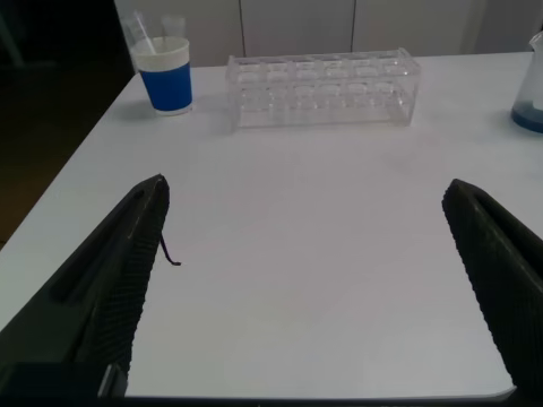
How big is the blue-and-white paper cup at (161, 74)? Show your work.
Real span ≈ 10.7 cm
Opposite edges: (159, 37), (164, 115)
Span in the image = √((164 - 159)² + (115 - 37)²) = 78 px
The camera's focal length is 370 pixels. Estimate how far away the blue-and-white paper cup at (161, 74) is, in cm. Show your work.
Depth = focal length · real span / span in the image = 370 · 10.7 / 78 = 50.8 cm
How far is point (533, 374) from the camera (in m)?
0.076
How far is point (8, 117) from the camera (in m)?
2.334
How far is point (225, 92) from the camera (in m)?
0.588
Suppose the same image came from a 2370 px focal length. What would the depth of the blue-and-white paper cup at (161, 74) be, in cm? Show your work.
Depth = focal length · real span / span in the image = 2370 · 10.7 / 78 = 325.1 cm
